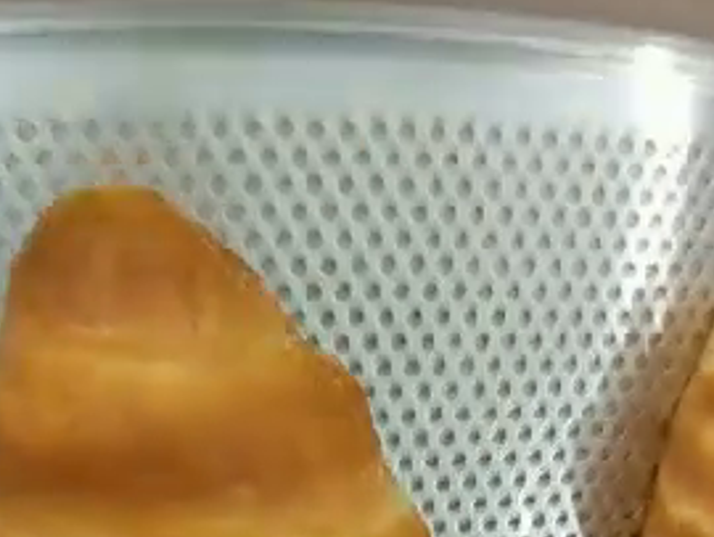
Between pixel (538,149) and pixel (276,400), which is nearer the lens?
It's pixel (276,400).

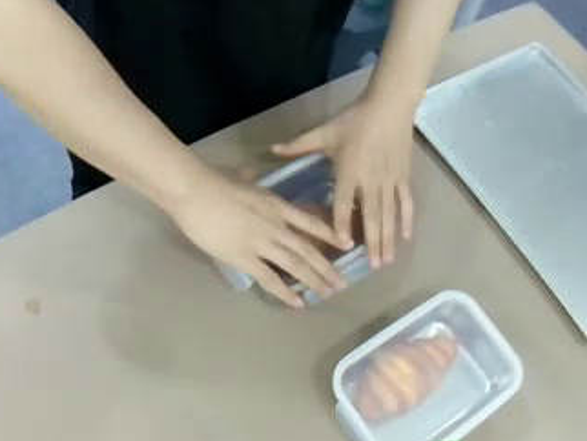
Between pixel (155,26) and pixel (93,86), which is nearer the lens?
It's pixel (93,86).

